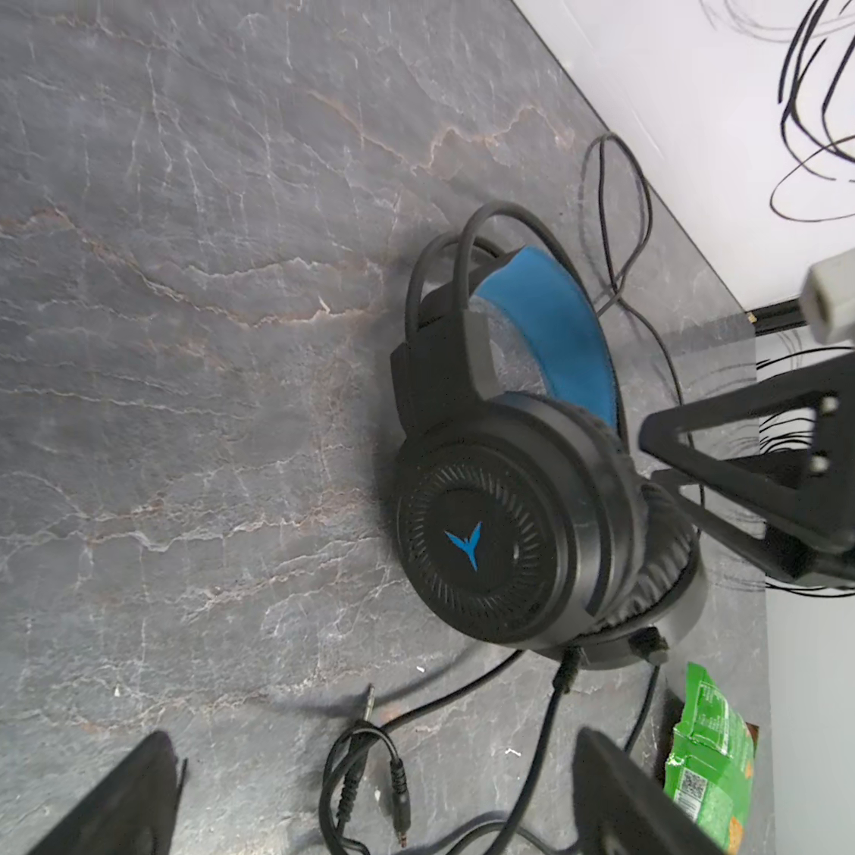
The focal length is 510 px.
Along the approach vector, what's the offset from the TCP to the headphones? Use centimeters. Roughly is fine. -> 8
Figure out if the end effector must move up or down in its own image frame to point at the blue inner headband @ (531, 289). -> up
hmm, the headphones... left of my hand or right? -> right
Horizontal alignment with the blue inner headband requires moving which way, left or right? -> right
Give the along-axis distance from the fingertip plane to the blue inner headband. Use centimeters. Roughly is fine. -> 24
